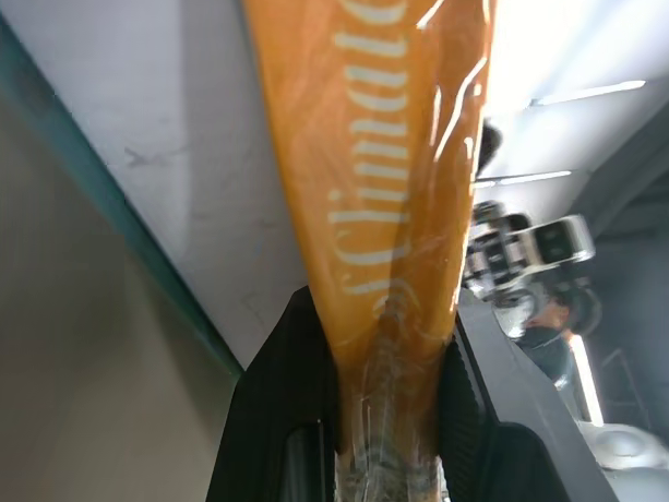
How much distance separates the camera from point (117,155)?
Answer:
7.7 centimeters, roughly.
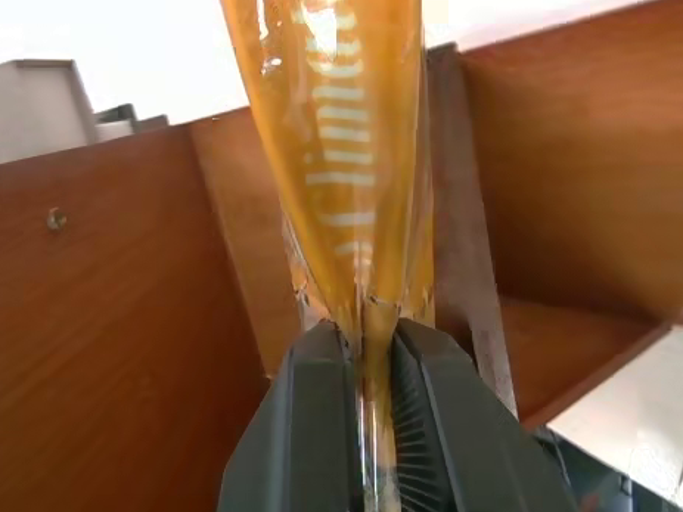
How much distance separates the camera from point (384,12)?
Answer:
8.6 centimeters, roughly.
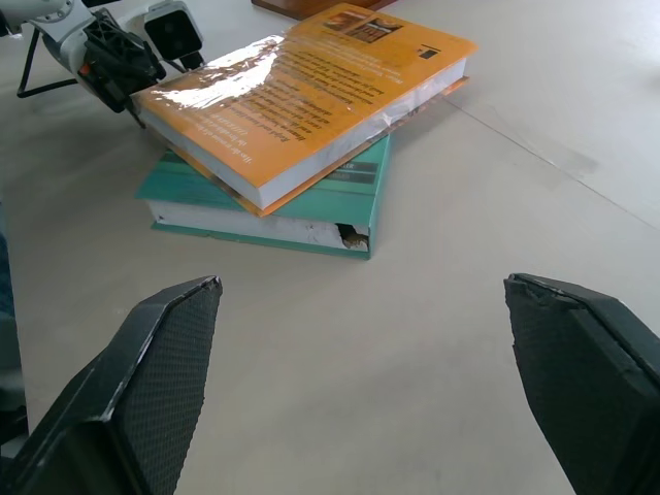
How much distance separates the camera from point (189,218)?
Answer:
28.9 centimeters, roughly.
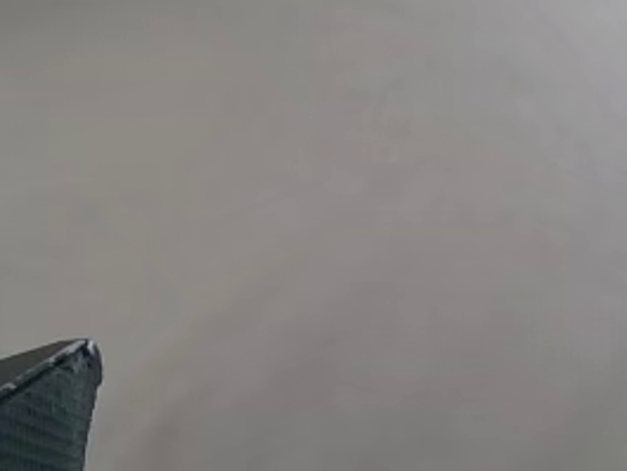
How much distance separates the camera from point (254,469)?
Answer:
12.3 centimeters, roughly.
